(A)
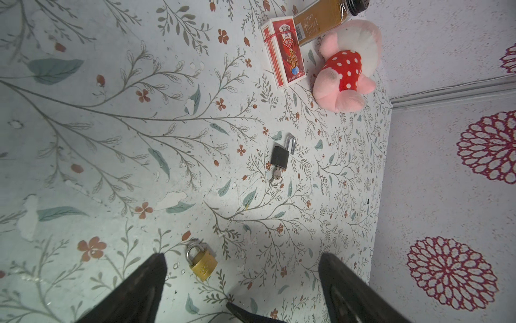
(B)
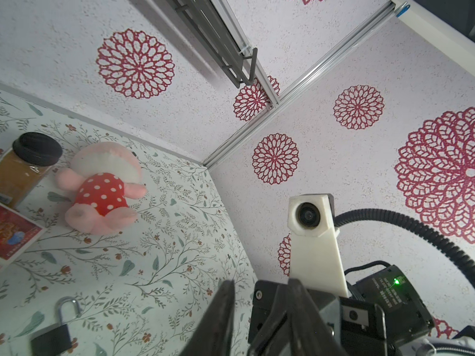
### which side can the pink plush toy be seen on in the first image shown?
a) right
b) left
a

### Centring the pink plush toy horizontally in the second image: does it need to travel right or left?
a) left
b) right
b

